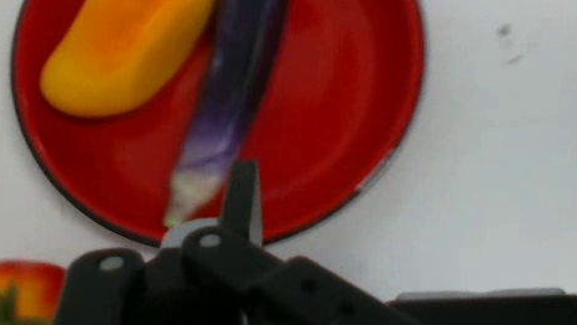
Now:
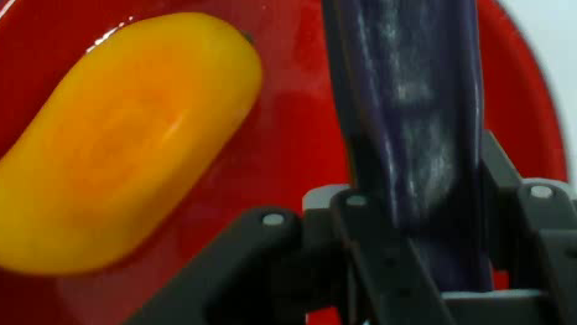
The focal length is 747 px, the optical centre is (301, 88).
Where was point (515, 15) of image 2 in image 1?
out of view
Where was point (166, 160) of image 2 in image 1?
[154, 32]
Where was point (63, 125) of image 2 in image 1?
[91, 17]
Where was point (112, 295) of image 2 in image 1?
[135, 134]
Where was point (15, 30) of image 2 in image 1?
out of view
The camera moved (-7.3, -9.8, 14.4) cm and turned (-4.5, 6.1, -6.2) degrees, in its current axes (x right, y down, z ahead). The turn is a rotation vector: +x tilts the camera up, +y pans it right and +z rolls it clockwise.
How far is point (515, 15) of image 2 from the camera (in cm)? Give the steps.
In image 1: out of view, so can't triangulate
Estimated depth ~ 33.0 cm
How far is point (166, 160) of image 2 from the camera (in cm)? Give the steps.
In image 1: (154, 32)
Lens distortion: small
Without the rotation = (154, 32) rotated by (4.5, -6.1, 6.2) degrees = (78, -50)
Shift in y = -50 - 160 = -210 px
Pixels from centre = -50 - 88 = -138 px
Depth = (focal length * move down - pixels from centre * move ahead) / shift = (747 * (-9.8) - (-138) * 14.4) / (-210) = (-7320.6 - (-1987.2)) / (-210) = -5333.4 / (-210) = 25.4 cm
